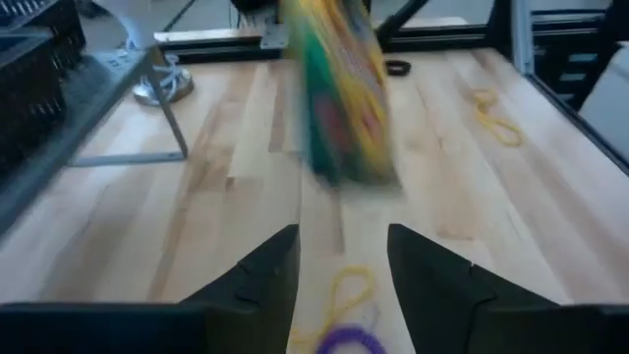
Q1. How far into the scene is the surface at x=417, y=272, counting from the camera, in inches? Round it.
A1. The surface at x=417, y=272 sits about 3 in away.

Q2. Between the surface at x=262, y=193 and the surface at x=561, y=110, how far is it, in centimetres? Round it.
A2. It's about 43 cm.

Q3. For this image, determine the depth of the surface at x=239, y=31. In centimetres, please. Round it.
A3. About 68 cm from the camera.

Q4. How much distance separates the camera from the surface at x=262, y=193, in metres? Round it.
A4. It's about 0.36 m away.

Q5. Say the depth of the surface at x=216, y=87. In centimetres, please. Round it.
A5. Roughly 54 cm from the viewpoint.

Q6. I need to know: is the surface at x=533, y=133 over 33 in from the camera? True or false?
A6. False.

